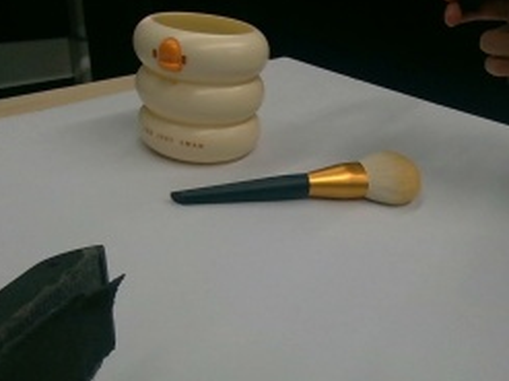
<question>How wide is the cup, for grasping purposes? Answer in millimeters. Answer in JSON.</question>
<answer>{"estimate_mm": 96}</answer>
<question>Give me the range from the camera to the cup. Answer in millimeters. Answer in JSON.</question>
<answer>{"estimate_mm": 310}</answer>
